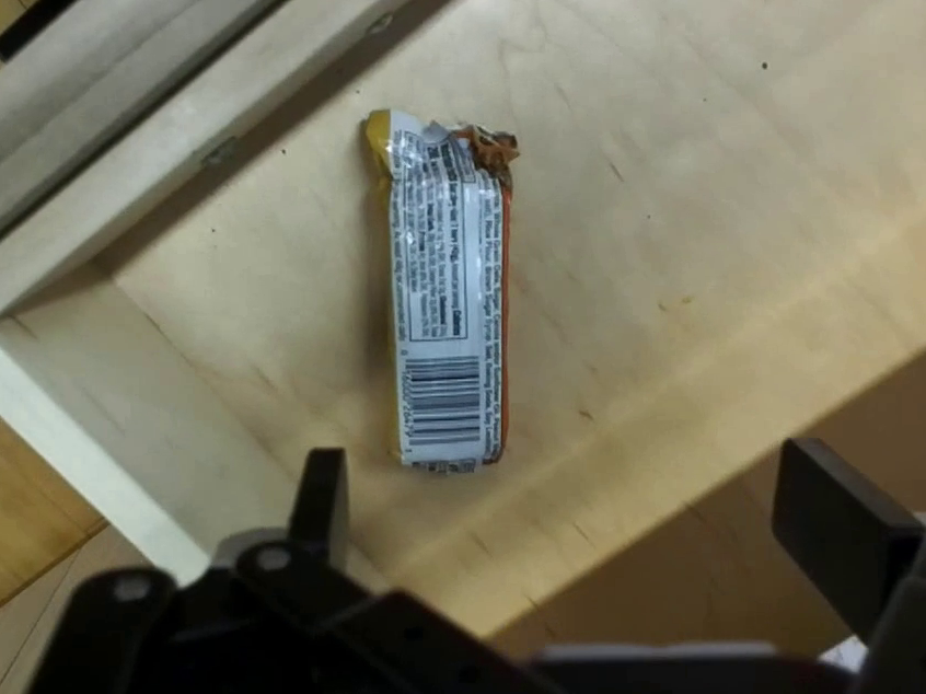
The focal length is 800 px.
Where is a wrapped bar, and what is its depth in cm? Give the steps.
Position in the image: (448, 296)
Endpoints: (439, 124), (476, 468)
Size in pixels = √((476 - 439)² + (468 - 124)²) = 346 px
Actual size ≈ 11.8 cm
Depth = focal length × actual size / size in pixels = 800 × 11.8 / 346 = 27.3 cm
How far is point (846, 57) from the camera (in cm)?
26.8
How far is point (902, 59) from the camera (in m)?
0.270
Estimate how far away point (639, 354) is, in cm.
29.9
